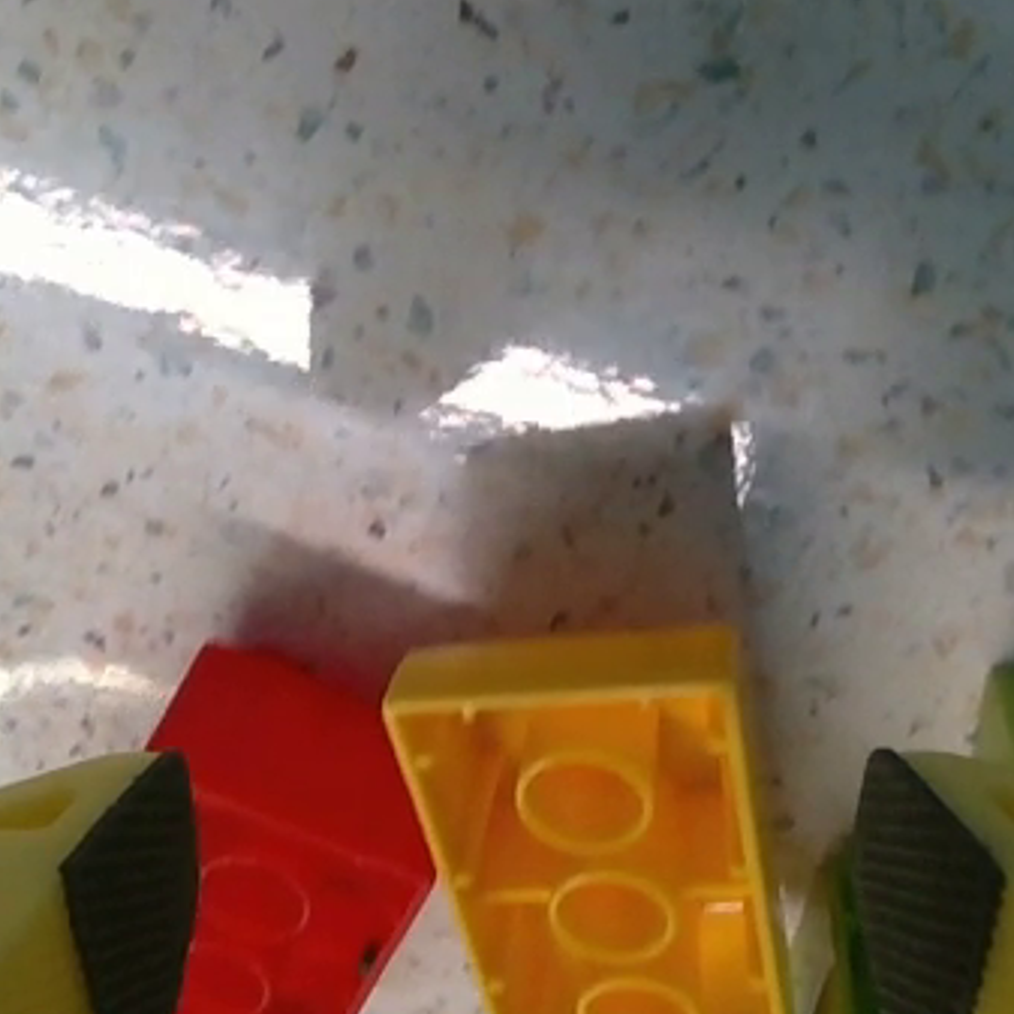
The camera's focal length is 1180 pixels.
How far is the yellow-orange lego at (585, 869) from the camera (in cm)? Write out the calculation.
Physical size ~ 3.0 cm
Edge pixels: (452, 890), (759, 842)
Apparent size = sqrt((759 - 452)**2 + (890 - 842)**2) = 311 px
Depth = focal length * physical size / apparent size = 1180 * 3.0 / 311 = 11.4 cm
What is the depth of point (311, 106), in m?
0.10
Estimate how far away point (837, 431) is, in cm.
11.2
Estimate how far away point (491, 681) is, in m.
0.10
